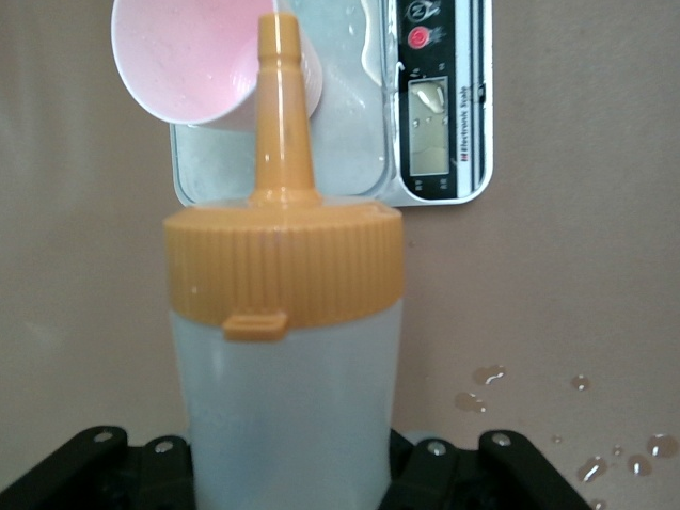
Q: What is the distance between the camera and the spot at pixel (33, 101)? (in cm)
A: 34.8 cm
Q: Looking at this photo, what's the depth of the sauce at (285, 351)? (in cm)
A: 7.5 cm
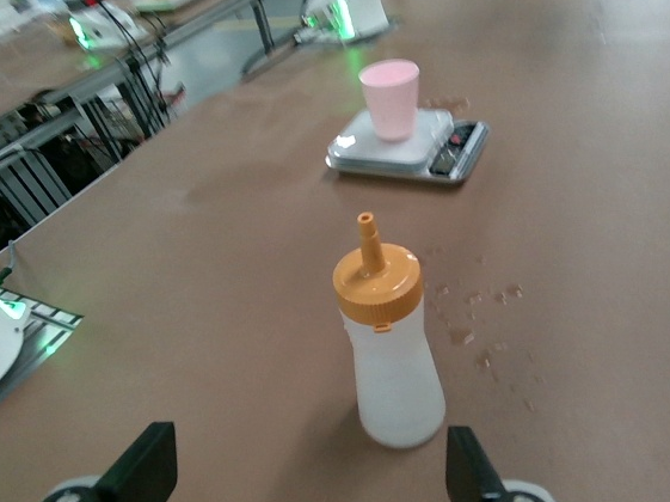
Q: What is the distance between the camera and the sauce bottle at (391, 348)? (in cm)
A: 28.6 cm
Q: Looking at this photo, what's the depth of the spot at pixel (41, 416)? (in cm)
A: 44.8 cm
